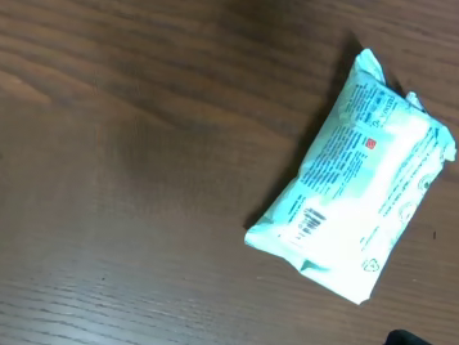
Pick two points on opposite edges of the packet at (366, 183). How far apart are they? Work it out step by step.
Real size ≈ 6.9 cm
Edge pixels: (310, 148), (413, 212)
Size in the image = √((413 - 310)² + (212 - 148)²) = 121 px
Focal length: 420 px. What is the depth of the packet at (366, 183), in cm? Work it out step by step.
Distance from the camera = focal length · real size / size in the image = 420 · 6.9 / 121 = 24.0 cm
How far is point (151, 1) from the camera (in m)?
0.26
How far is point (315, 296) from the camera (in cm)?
26.6
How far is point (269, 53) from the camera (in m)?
0.27
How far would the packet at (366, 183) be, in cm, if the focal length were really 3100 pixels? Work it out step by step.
Distance from the camera = focal length · real size / size in the image = 3100 · 6.9 / 121 = 176.8 cm
